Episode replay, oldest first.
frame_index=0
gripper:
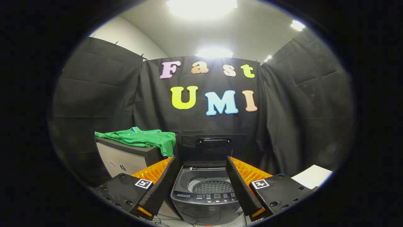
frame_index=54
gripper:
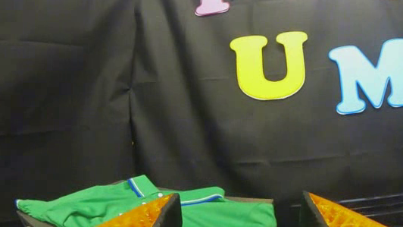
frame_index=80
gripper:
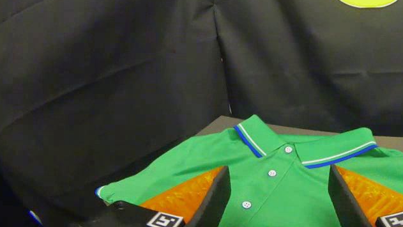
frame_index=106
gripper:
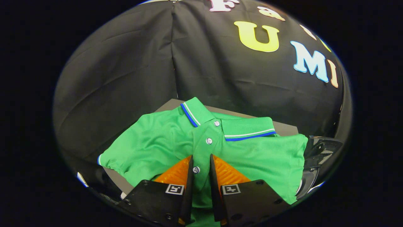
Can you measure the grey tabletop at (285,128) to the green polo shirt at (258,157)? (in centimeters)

roughly 13.2 cm

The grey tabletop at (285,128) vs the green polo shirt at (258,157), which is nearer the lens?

The green polo shirt is closest.

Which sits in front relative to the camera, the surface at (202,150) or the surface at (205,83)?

The surface at (202,150) is nearer.

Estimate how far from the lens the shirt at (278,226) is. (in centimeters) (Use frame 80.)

It's 15.5 cm away.

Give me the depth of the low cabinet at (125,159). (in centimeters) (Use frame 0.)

26.3 cm.

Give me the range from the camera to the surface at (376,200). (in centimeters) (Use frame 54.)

It's 30.8 cm away.

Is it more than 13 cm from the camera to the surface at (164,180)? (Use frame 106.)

no

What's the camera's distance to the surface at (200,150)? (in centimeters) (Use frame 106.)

Looks like 14.8 cm.

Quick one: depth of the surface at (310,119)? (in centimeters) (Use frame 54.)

Around 88.1 cm.

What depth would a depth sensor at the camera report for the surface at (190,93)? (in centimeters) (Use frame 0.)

Estimated at 116.3 cm.

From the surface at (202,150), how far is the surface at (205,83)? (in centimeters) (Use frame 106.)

They're about 67.8 cm apart.

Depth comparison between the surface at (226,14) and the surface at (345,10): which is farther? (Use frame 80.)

It's the surface at (226,14).

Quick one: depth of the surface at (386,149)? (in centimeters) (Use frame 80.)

Estimated at 17.3 cm.

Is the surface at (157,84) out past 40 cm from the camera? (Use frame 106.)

yes

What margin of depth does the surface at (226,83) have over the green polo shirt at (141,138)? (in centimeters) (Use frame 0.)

By about 80.1 cm.

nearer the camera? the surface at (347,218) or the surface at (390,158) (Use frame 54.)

Looks like the surface at (347,218).

